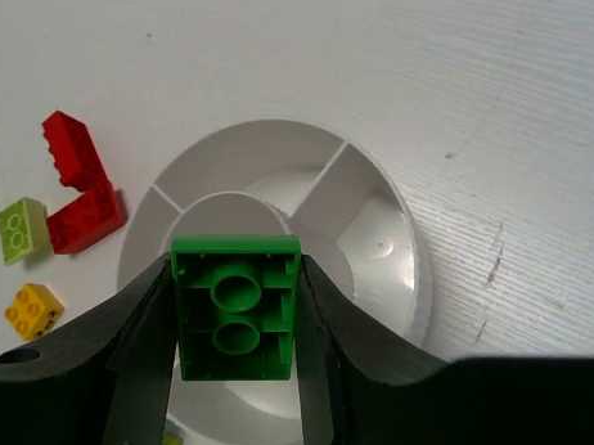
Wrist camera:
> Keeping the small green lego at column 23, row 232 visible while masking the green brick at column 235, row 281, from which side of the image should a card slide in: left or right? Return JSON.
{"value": "right"}
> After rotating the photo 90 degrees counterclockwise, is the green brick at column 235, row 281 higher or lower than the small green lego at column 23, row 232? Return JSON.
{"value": "higher"}
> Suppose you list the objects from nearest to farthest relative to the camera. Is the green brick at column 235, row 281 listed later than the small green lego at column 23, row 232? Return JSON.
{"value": "no"}
